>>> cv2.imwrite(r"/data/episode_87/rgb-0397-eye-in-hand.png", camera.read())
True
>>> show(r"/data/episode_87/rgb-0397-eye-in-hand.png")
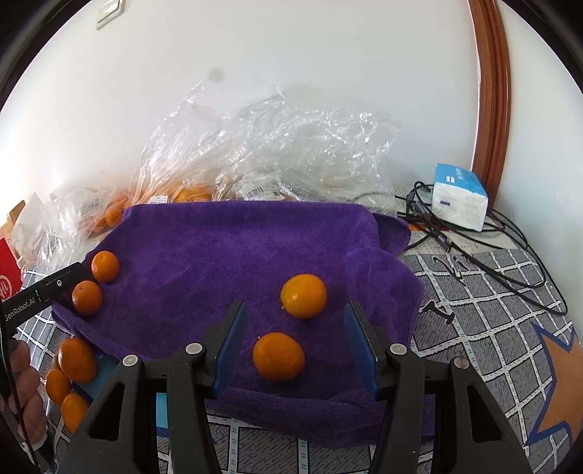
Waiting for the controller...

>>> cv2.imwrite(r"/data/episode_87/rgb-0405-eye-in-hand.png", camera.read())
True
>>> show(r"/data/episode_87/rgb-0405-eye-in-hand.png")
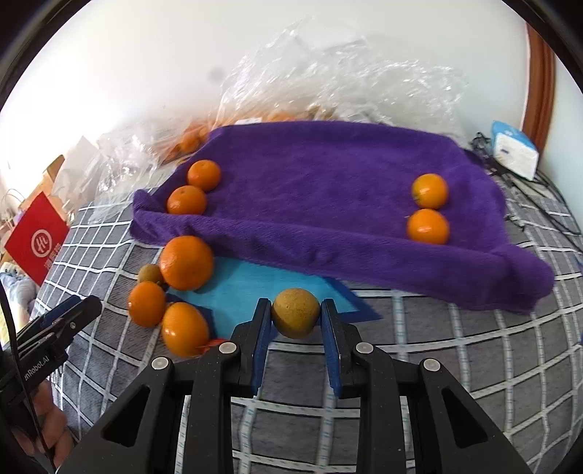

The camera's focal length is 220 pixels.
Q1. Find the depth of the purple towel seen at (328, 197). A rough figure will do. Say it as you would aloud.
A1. twenty-one centimetres

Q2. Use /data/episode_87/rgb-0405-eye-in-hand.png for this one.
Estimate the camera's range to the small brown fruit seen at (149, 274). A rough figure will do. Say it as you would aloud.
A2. sixteen centimetres

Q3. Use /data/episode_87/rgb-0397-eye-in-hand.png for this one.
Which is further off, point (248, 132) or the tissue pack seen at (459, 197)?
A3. point (248, 132)

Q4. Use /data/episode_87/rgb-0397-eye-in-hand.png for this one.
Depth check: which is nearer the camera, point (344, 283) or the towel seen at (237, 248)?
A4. point (344, 283)

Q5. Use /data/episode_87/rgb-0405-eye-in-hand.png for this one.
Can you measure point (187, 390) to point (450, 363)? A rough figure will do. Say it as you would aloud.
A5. fourteen centimetres

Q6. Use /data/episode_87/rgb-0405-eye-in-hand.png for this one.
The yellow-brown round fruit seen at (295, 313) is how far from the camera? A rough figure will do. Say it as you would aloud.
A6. eleven centimetres

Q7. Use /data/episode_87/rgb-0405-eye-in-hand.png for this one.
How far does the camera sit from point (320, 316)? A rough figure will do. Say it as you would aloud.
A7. twelve centimetres

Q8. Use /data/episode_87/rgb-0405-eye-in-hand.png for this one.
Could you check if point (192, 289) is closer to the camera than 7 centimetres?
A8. no

